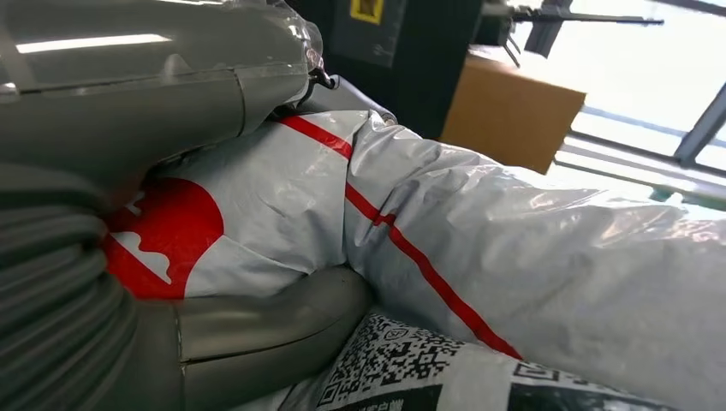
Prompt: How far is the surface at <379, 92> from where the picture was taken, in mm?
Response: Estimated at 309 mm.

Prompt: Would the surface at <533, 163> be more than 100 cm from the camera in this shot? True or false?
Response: false

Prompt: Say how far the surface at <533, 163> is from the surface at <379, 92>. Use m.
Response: roughly 0.249 m

